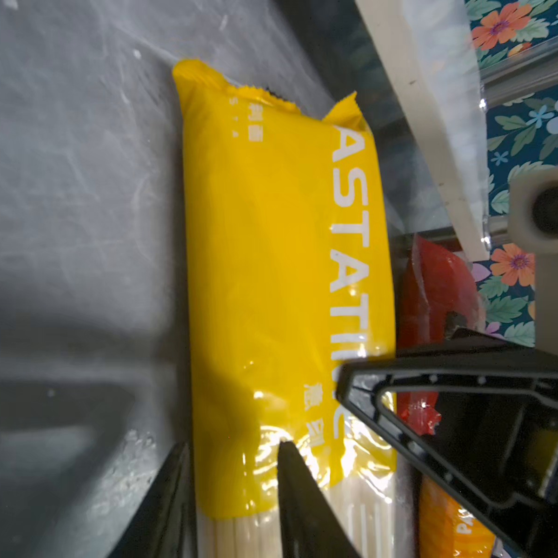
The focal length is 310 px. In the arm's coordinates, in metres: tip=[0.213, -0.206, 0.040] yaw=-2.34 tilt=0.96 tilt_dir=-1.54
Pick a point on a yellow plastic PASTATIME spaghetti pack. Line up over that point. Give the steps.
Yellow plastic PASTATIME spaghetti pack: at (286, 231)
Going straight down, the gripper lands at: (233, 462)
Offset right in the image ≈ 0.020 m
Offset up in the image ≈ 0.070 m
Image right, in the arm's axes = (cos(yaw), sin(yaw)) = (cos(-2.34), sin(-2.34)) = (-0.696, -0.718)
Image up, in the arm's axes = (-sin(yaw), cos(yaw)) = (0.718, -0.696)
Move = offset right × image right + offset up × image up = 0.020 × (-0.696, -0.718) + 0.070 × (0.718, -0.696) = (0.036, -0.063) m
Goal = tip + move = (0.213, -0.206) + (0.036, -0.063) = (0.249, -0.269) m
Distance to move = √(0.036² + (-0.063)²) = 0.073 m
Lined up before moving (within 0.02 m)? 0.073 ≥ 0.02, so no
